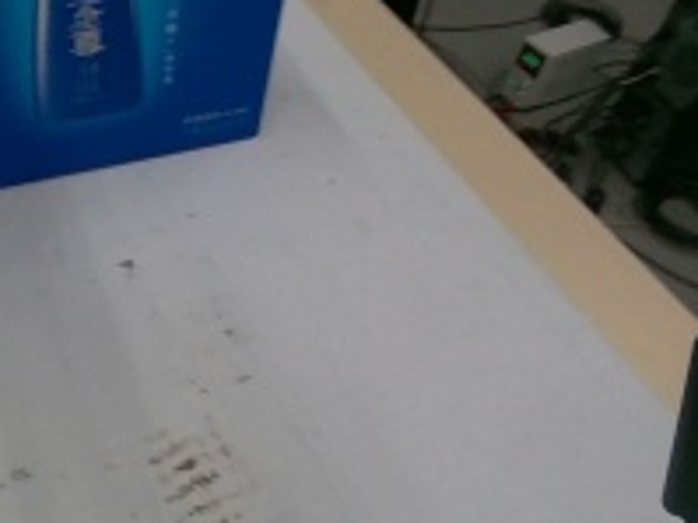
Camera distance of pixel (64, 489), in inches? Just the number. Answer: 13.4
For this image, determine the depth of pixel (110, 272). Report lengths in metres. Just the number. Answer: 0.434
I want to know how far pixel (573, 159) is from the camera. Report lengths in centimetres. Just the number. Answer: 176.8
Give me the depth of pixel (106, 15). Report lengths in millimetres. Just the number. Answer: 412
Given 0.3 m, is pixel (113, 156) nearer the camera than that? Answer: no
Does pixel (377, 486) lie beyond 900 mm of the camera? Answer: no
